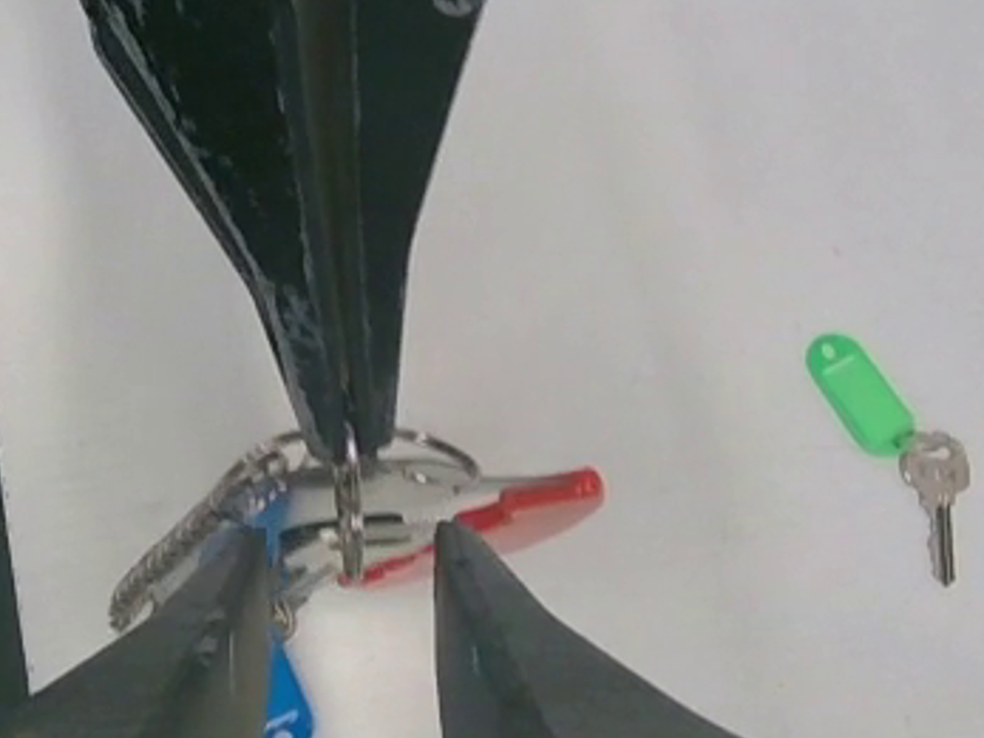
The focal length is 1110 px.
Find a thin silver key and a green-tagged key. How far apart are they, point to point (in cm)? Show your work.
Thin silver key: pixel (934, 464), depth ≈ 38.2 cm
Green-tagged key: pixel (846, 373), depth ≈ 38.7 cm
Gap in the image plane ≈ 4.3 cm
Depth gap = 38.7 − 38.2 = 0.5 cm
Total distance = √(gap in the image plane² + depth gap²) = √(4.3² + 0.5²) = 4.3 cm
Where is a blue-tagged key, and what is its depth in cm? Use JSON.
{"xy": [290, 713], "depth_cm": 32.7}
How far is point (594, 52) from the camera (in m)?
0.419
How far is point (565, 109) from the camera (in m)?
0.409
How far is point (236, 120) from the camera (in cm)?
12.7
